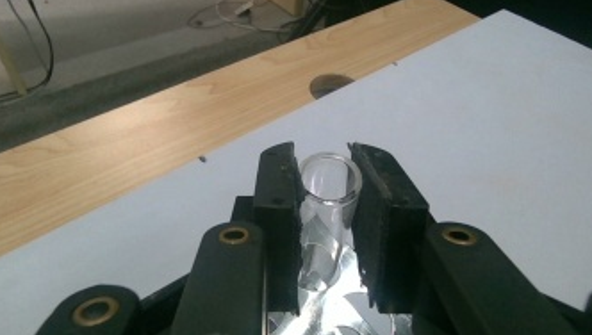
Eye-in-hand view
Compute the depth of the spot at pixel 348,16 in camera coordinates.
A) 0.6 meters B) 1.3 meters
B
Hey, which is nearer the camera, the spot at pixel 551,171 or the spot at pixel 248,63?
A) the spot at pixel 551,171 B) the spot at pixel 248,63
A
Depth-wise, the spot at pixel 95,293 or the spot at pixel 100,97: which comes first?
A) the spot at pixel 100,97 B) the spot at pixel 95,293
B
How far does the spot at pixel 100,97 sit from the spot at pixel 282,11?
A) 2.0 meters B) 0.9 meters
B
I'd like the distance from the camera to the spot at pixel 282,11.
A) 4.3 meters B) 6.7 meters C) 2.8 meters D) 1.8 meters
D
